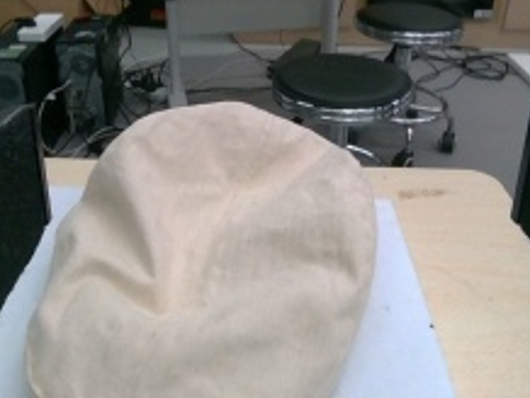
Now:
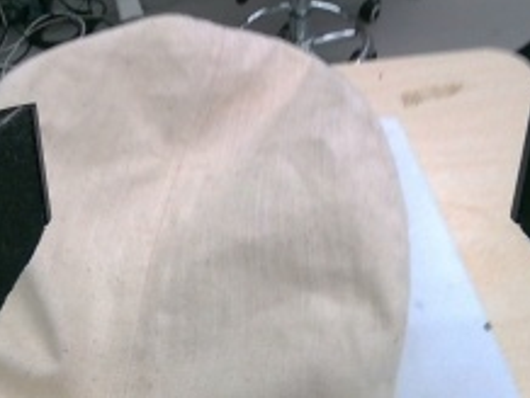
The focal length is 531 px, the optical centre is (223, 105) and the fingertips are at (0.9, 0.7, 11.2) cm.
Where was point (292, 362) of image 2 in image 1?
[294, 291]
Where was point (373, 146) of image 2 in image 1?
[359, 187]
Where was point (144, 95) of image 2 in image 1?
[219, 147]
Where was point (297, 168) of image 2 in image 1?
[311, 194]
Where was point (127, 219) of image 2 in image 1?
[198, 218]
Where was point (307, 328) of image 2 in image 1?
[306, 278]
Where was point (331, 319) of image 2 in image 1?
[322, 275]
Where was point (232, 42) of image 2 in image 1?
[279, 124]
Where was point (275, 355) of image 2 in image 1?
[285, 289]
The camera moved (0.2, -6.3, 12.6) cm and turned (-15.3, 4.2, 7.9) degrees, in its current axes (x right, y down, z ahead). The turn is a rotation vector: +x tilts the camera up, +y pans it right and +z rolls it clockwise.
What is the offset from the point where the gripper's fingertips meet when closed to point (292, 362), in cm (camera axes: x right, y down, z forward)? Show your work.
In image 1: (294, 291)
Lens distortion: small
Corrected for the turn = (294, 291) rotated by (15.3, -4.2, -7.9) degrees = (266, 134)
Shift in y = 134 - 362 = -228 px
Pixels from centre = 134 - 105 = 29 px
Depth = (focal length * move down - pixels from centre * move ahead) / shift = (531 * (-6.3) - 29 * 12.6) / (-228) = (-3345.3 - 365.4) / (-228) = -3710.7 / (-228) = 16.3 cm
Right of the camera = (x - centre x) * depth / focal length = (292 - 223) * 16.3 / 531 = 2.1 cm
Down from the camera = (y - centre y) * depth / focal length = (362 - 105) * 16.3 / 531 = 7.9 cm
Offset = (right, down, depth) - fingertips = (2.1, 7.9, 16.3) - (0.9, 0.7, 11.2) = (1.2, 7.2, 5.1) cm
Between the fingers? no
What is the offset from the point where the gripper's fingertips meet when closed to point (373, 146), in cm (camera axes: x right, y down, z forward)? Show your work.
In image 1: (359, 187)
Lens distortion: small
Corrected for the turn = (359, 187) rotated by (15.3, -4.2, -7.9) degrees = (318, 28)
Shift in y = 28 - 146 = -118 px
Pixels from centre = 28 - 105 = -77 px
Depth = (focal length * move down - pixels from centre * move ahead) / shift = (531 * (-6.3) - (-77) * 12.6) / (-118) = (-3345.3 - (-970.2)) / (-118) = -2375.1 / (-118) = 20.1 cm
Right of the camera = (x - centre x) * depth / focal length = (373 - 223) * 20.1 / 531 = 5.7 cm
Down from the camera = (y - centre y) * depth / focal length = (146 - 105) * 20.1 / 531 = 1.6 cm
Offset = (right, down, depth) - fingertips = (5.7, 1.6, 20.1) - (0.9, 0.7, 11.2) = (4.8, 0.9, 8.9) cm
Between the fingers? no
